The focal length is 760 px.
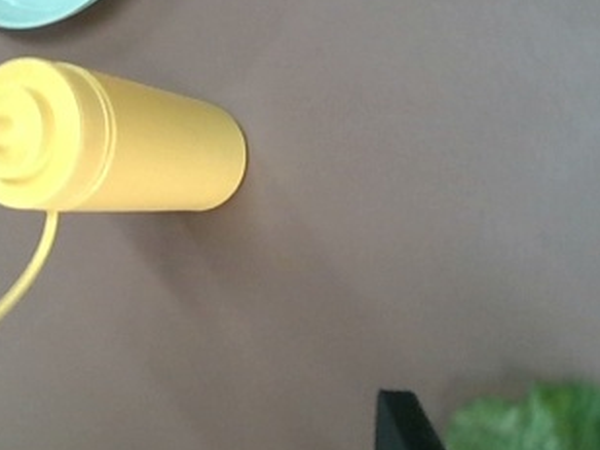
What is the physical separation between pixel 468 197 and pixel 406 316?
0.225 ft

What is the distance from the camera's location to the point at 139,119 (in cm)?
32.2

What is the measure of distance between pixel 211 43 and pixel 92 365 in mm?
213

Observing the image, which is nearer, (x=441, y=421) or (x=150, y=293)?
(x=441, y=421)

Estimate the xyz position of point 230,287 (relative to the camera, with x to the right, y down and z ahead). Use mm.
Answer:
(-41, 35, 440)

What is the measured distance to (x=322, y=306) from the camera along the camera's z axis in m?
0.420

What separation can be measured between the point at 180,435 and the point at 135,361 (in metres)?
0.051

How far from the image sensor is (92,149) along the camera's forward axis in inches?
11.43

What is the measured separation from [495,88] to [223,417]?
0.234 m

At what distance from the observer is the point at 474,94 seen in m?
0.391

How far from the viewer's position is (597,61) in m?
0.370

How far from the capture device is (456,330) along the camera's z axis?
0.395 m

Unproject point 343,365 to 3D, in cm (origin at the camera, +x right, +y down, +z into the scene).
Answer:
(2.2, 7.3, 41.6)

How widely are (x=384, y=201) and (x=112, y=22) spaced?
21.3cm

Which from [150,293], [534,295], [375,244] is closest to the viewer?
[534,295]

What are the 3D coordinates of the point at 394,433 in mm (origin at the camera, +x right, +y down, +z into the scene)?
(16, 36, 138)

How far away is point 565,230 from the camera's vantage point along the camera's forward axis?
0.377 meters

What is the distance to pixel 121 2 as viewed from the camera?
0.469 m

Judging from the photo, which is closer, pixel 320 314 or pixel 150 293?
pixel 320 314

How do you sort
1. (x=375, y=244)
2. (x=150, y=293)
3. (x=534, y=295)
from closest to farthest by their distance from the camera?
1. (x=534, y=295)
2. (x=375, y=244)
3. (x=150, y=293)

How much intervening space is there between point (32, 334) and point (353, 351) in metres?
0.218

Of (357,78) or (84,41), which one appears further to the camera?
(84,41)

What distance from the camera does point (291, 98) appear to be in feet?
1.398
